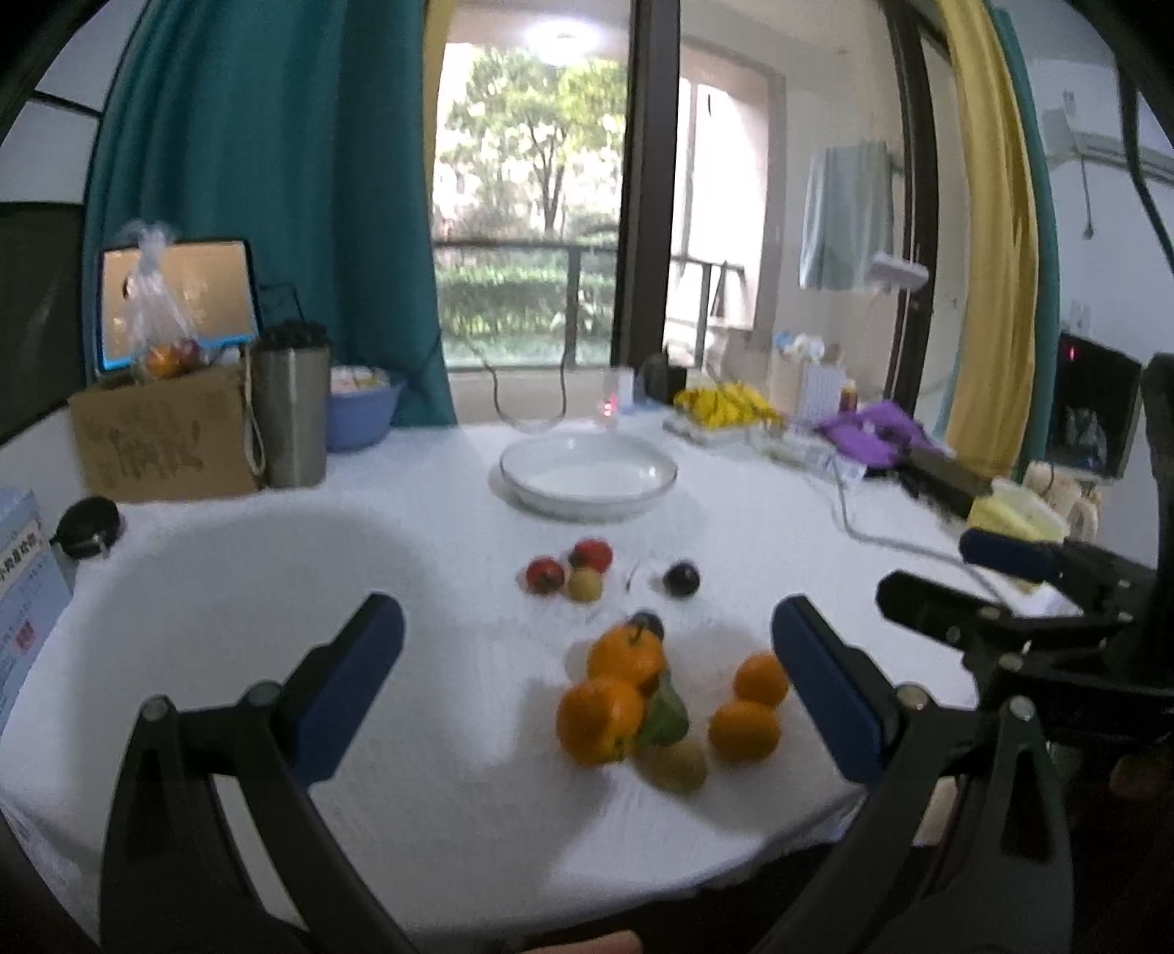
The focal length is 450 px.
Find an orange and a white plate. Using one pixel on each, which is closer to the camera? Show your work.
Orange: at (601, 713), depth ≈ 17.3 cm
White plate: at (585, 478), depth ≈ 47.5 cm
Compare the depths: 17.3 < 47.5
Closer to the camera: orange
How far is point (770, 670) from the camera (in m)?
0.209
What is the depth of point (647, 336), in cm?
71.7
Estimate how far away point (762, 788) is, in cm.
16.7
